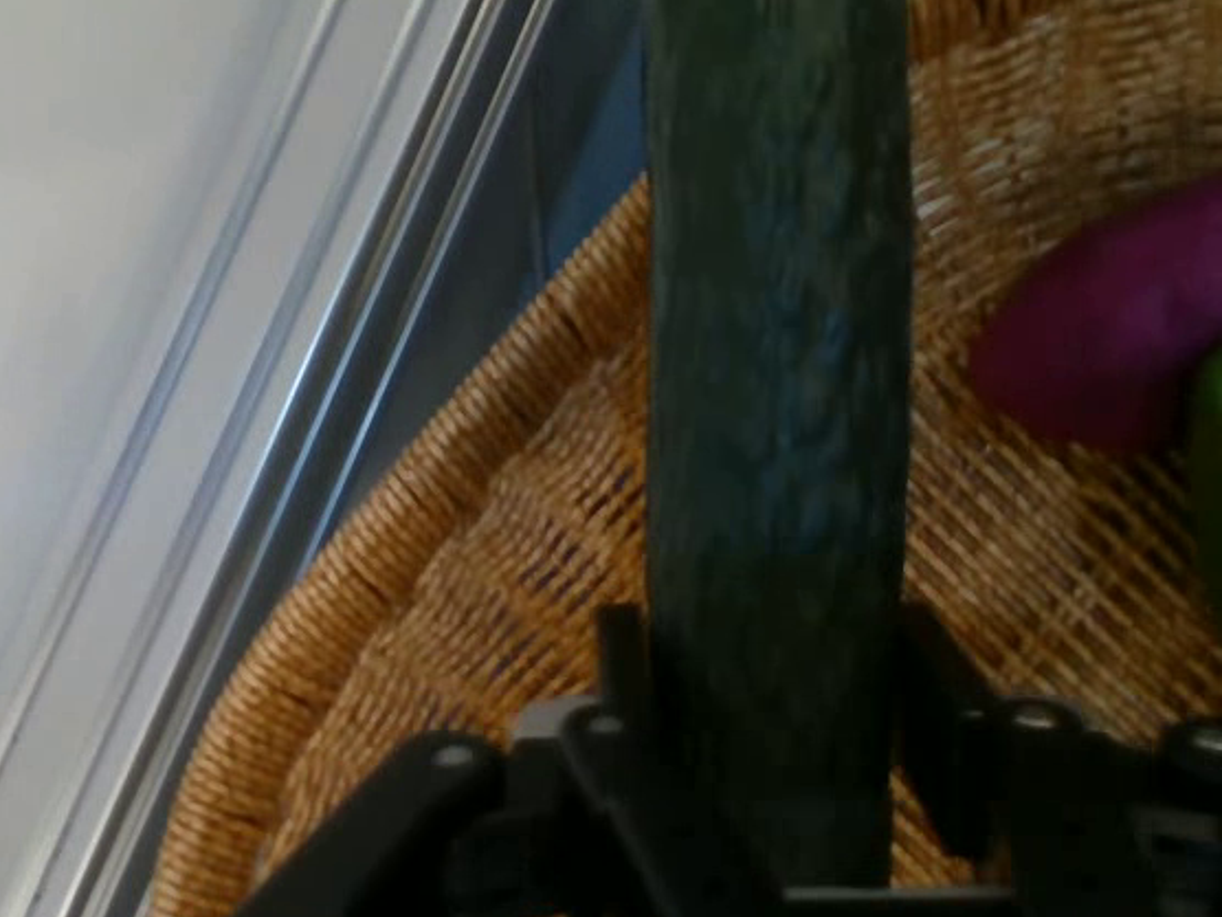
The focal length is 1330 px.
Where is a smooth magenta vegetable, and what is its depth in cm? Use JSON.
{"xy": [1093, 350], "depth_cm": 24.6}
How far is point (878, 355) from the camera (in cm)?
15.4
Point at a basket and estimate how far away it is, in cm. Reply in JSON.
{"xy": [1062, 36], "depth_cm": 25.6}
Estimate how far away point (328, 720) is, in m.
0.29
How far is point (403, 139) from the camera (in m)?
0.41
